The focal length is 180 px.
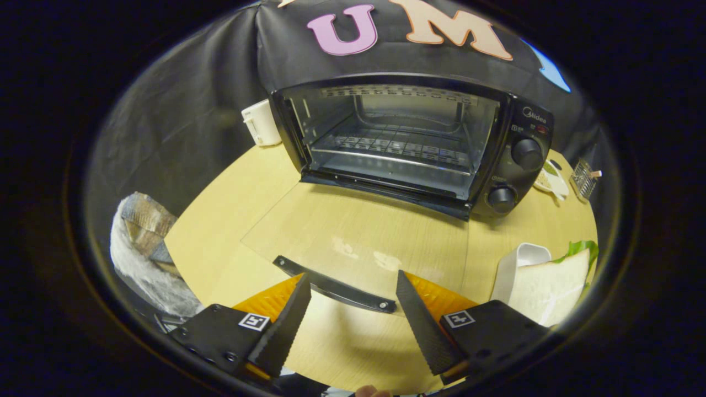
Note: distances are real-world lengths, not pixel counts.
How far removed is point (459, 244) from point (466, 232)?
0.081ft

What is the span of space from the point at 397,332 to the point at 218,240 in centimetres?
34.5

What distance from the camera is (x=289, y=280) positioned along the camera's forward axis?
125 mm

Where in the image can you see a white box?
(261,123)

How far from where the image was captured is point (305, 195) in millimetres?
311

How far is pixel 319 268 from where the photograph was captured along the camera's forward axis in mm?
215

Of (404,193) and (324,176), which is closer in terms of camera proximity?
(404,193)

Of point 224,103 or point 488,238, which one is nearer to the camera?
point 488,238

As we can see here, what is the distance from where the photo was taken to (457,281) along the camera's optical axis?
0.172 meters

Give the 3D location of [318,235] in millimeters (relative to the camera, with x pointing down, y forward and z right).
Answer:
(48, 251, -55)

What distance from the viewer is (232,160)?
2.093 feet

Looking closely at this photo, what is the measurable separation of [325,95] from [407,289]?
231 millimetres

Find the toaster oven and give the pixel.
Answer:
(410, 141)

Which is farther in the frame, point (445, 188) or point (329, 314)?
point (445, 188)

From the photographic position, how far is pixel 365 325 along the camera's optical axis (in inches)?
6.22

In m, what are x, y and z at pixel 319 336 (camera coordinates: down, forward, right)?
(0.173, 0.152, -0.044)

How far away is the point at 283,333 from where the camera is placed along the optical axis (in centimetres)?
6.6

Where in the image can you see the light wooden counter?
(220, 220)

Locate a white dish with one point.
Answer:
(518,264)

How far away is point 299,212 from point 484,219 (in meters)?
0.290

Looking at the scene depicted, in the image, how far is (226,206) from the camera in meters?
0.327
